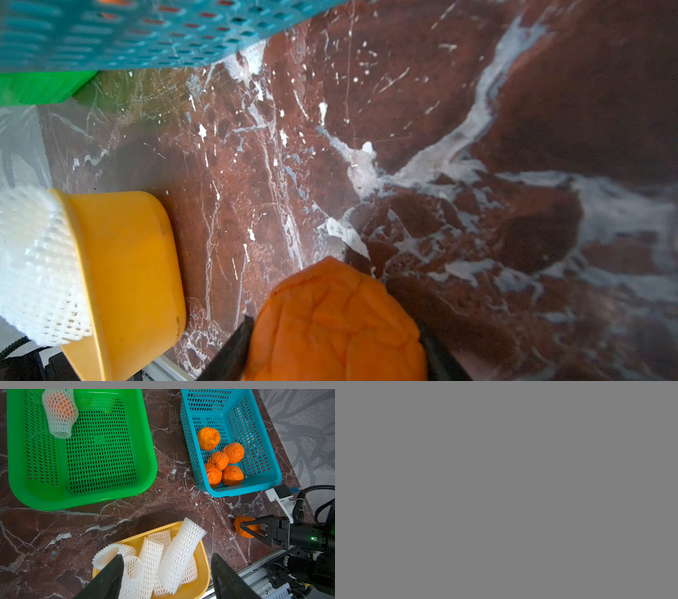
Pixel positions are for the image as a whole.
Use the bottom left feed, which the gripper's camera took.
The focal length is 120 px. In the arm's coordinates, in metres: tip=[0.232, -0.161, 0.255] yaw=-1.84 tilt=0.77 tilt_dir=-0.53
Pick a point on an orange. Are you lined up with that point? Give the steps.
Orange: pixel (243, 520)
Spot straight below the gripper: (146, 539)
Gap right in the image ≈ 0.295 m
Gap up in the image ≈ 0.045 m
Image right, in the arm's axes = (cos(yaw), sin(yaw)) = (cos(-1.84), sin(-1.84)) = (-0.266, -0.964)
Image up, in the arm's axes = (-sin(yaw), cos(yaw)) = (0.964, -0.266)
Move = gap right × image right + gap up × image up = 0.295 × (-0.266, -0.964) + 0.045 × (0.964, -0.266) = (-0.035, -0.296) m
New position = tip + move = (0.232, -0.161) + (-0.035, -0.296) = (0.197, -0.457) m
Distance to move = √((-0.035)² + (-0.296)²) = 0.298 m
Lined up (within 0.02 m)? 0.298 ≥ 0.02, so no
